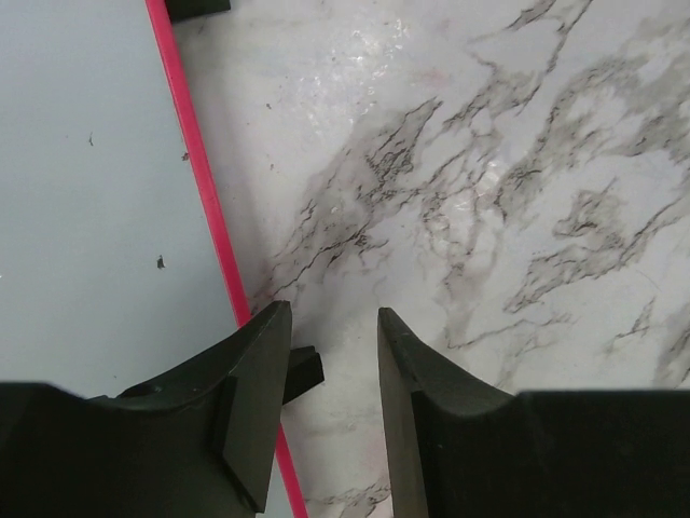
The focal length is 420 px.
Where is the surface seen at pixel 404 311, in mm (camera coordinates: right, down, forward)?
(26, 22, 195)

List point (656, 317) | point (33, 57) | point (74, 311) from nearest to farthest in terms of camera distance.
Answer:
1. point (33, 57)
2. point (74, 311)
3. point (656, 317)

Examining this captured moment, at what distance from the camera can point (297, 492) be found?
0.183 meters

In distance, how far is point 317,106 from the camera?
0.568 feet

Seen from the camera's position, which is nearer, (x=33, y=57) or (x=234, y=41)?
(x=33, y=57)

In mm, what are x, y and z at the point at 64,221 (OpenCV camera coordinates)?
(-92, -14, 135)

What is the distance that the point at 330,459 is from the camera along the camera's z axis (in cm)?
21.0

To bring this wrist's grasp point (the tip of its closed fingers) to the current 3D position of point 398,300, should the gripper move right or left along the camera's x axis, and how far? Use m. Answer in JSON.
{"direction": "right", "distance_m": 0.029}

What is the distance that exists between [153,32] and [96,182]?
0.052 m

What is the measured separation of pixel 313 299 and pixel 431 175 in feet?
0.248

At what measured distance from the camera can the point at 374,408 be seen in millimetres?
205

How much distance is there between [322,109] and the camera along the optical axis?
17.3 centimetres

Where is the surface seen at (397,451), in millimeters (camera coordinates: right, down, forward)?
(11, 40, 91)

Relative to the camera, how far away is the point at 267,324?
0.391 feet

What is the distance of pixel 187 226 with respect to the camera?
149mm

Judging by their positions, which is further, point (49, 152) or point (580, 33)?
point (580, 33)

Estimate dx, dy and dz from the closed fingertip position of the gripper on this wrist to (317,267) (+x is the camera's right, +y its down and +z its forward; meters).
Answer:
(-0.007, -0.017, 0.039)

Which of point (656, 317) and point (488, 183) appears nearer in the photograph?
point (488, 183)

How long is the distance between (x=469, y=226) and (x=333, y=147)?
6.9cm

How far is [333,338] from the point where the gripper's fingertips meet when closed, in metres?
0.049

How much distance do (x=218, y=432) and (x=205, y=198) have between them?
0.098 m

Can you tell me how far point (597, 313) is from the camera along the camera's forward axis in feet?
0.665

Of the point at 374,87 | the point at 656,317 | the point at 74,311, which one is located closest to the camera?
the point at 74,311

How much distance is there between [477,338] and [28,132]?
0.191 m

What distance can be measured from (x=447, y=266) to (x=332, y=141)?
7.5 cm

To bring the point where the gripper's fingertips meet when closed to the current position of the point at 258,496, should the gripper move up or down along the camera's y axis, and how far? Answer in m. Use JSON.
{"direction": "down", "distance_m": 0.039}

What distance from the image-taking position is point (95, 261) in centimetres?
14.2
